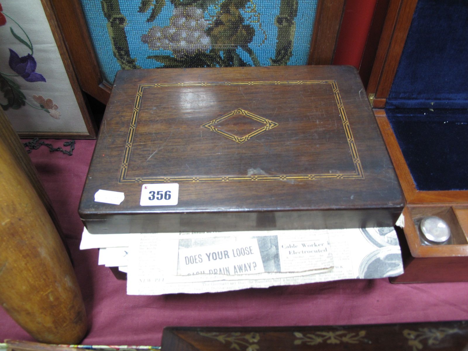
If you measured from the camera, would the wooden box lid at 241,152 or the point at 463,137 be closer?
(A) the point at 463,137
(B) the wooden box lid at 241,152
B
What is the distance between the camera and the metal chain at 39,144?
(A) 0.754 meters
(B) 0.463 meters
A
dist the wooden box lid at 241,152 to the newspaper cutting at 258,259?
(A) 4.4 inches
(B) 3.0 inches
A
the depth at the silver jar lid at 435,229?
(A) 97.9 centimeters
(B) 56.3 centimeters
B
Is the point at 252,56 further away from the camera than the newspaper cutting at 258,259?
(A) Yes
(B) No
A
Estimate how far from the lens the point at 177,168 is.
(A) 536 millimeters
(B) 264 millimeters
A
